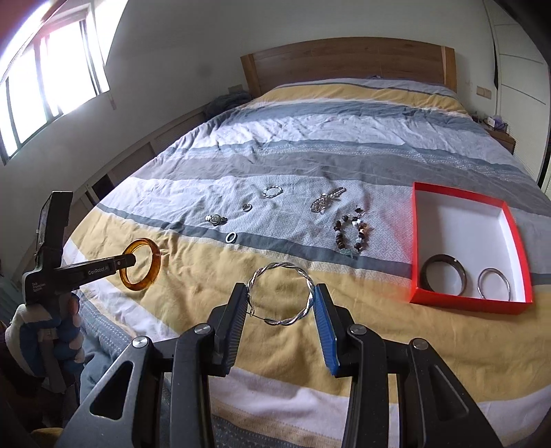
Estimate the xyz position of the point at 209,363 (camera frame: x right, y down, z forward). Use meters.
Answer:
(-0.025, 0.046, 0.063)

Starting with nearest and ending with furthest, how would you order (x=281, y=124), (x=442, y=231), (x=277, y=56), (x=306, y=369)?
(x=306, y=369), (x=442, y=231), (x=281, y=124), (x=277, y=56)

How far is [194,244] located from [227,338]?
33.1 centimetres

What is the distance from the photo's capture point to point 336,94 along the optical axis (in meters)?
1.095

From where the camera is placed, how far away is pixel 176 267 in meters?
0.336

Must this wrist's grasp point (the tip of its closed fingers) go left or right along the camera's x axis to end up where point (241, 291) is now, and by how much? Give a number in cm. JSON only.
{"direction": "left", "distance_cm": 2.1}

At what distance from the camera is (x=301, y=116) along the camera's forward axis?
87.6 cm

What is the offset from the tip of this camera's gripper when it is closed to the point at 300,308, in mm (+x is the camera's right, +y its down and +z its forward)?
(23, 52, 118)

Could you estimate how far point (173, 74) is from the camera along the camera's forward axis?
1273 millimetres

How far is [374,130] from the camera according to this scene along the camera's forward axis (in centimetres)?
62.7

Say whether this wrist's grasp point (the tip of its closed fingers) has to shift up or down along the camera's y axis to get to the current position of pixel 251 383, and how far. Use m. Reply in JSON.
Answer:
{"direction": "down", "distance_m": 0.123}

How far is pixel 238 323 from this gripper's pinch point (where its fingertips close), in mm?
44

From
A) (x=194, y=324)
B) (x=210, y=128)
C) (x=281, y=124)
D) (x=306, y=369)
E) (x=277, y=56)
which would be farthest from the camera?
(x=277, y=56)

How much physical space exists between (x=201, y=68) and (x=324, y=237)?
2.168m

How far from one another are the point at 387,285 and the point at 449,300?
8.6 cm

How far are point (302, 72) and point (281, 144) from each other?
1330 mm

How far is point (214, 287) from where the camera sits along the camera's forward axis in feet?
0.950

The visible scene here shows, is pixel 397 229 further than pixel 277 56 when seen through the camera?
No

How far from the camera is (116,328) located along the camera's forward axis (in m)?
0.242

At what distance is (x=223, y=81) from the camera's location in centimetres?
169.7

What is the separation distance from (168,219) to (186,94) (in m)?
1.735

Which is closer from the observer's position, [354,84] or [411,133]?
[411,133]

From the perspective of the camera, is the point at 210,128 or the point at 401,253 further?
the point at 210,128

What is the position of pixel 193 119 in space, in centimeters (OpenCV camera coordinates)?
(-82.6, -109.5, 168.1)

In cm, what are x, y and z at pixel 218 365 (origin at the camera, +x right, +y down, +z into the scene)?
(-2.2, 4.6, 6.3)

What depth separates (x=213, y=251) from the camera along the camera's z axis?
348 mm

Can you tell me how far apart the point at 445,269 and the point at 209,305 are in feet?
1.088
